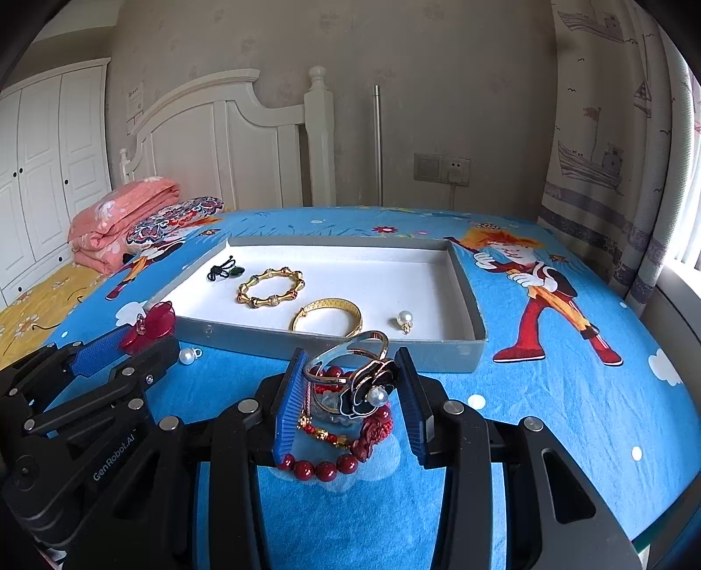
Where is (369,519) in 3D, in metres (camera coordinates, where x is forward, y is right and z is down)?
(0.098, 0.009, 0.114)

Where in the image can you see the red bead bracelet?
(331, 468)

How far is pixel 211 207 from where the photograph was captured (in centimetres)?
77.7

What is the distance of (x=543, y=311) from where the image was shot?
0.758 feet

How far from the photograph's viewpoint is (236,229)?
46.8cm

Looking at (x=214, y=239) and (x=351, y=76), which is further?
(x=351, y=76)

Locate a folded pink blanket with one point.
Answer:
(118, 219)

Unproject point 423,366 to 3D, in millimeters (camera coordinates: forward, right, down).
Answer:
(177, 49, 53)

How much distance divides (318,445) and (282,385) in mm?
76

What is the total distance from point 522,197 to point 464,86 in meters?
0.395

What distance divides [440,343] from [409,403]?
0.088 m

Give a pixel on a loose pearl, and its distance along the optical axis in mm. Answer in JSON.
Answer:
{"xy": [189, 355], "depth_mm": 188}

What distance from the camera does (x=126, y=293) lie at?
0.965ft

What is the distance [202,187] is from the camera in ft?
3.412

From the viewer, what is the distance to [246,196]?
3.252ft

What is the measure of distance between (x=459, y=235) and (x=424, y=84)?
585mm

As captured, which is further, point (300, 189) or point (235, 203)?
point (235, 203)

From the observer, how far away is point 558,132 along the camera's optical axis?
401 millimetres

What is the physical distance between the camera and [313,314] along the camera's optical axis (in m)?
0.240

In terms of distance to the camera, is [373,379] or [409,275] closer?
[373,379]
